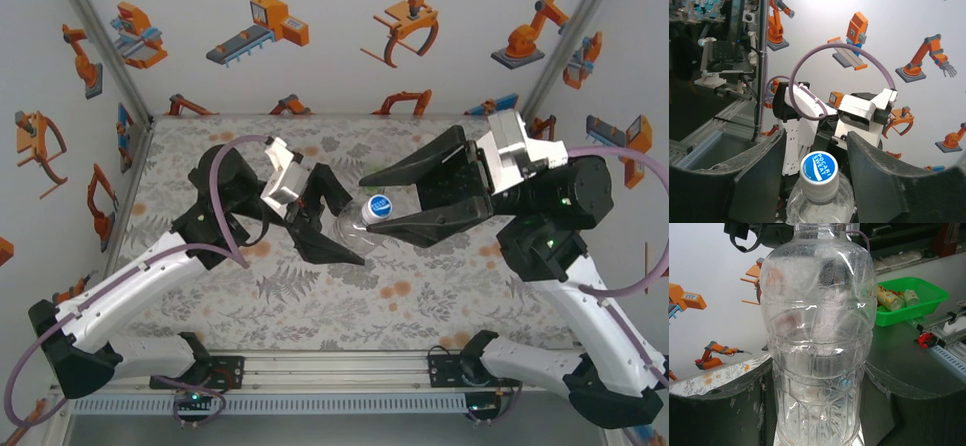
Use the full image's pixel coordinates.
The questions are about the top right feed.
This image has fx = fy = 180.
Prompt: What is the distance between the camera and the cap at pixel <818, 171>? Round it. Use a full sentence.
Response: Measured from the camera, the cap at pixel <818, 171> is 13 centimetres away.

